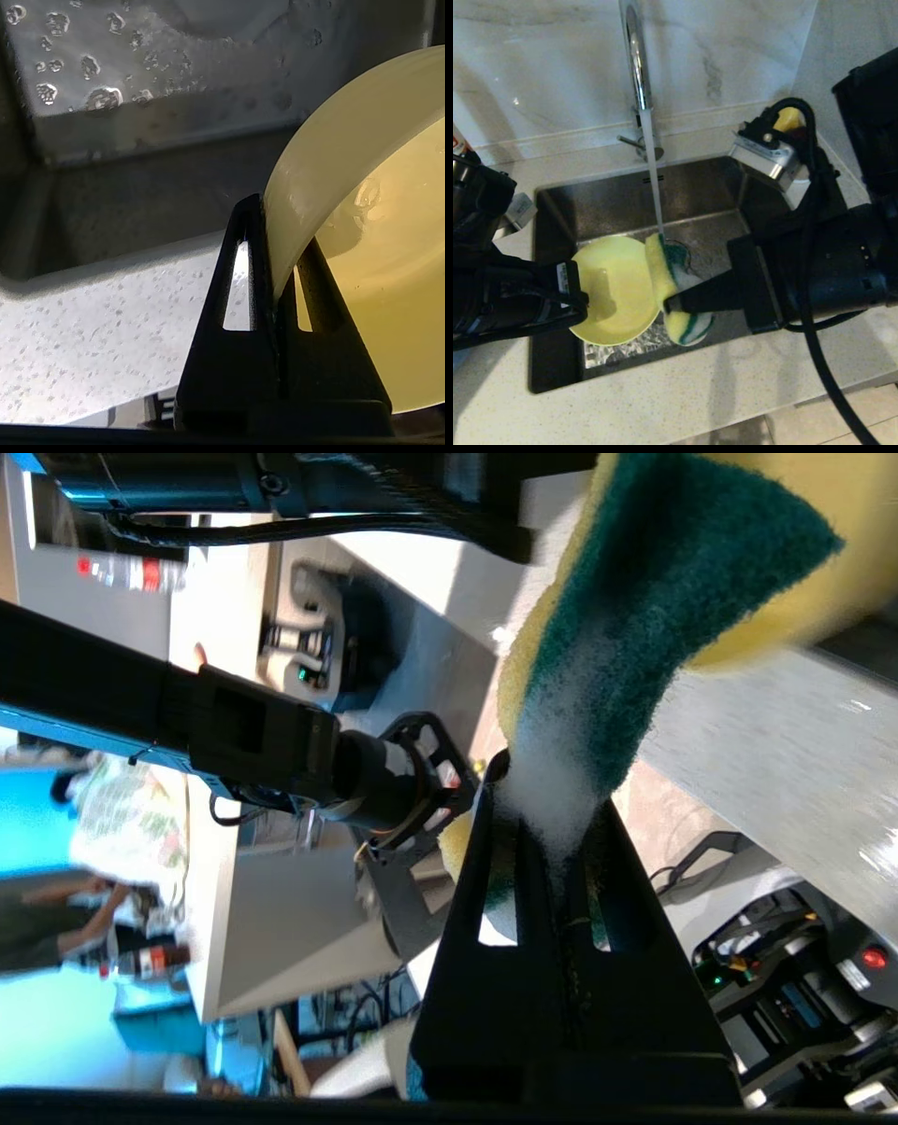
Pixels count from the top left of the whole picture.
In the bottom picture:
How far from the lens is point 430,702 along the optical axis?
2141 millimetres

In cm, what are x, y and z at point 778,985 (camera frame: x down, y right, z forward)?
(31.2, 52.6, 92.3)

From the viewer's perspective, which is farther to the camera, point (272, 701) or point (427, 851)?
point (427, 851)

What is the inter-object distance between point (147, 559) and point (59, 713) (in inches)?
42.69

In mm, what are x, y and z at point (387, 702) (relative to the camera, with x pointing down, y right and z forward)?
(-338, -230, 2364)

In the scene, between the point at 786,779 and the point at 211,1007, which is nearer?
the point at 786,779

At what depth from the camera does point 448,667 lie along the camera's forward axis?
2.09 metres

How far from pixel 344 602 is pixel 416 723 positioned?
69.28 inches

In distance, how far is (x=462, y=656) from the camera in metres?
2.02

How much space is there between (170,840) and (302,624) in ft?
4.08

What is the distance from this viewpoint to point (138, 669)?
16.31 inches

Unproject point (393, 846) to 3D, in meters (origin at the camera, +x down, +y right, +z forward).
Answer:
(0.055, -0.052, 0.596)

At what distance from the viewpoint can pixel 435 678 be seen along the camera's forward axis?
7.035 feet

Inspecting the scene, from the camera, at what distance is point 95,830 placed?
5.409ft

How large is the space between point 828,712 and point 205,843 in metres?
1.44

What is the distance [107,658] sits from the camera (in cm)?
40.3

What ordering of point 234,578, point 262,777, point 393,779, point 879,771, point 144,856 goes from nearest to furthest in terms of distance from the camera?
point 879,771
point 262,777
point 393,779
point 234,578
point 144,856

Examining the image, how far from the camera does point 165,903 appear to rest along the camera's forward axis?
63.68 inches

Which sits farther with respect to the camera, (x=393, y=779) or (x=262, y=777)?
(x=393, y=779)

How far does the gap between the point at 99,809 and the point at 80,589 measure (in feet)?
1.96

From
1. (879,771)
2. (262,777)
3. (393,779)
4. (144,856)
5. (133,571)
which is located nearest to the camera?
(879,771)

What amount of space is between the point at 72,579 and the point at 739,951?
150.3 cm

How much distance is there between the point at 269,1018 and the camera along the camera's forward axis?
5.895ft
